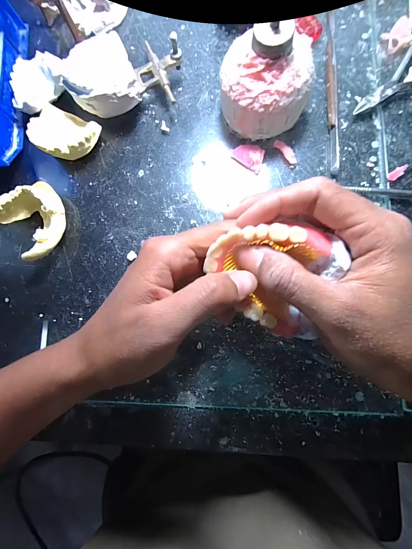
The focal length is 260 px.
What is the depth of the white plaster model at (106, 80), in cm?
23.2
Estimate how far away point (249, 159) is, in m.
0.229
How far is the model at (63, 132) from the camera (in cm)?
23.5
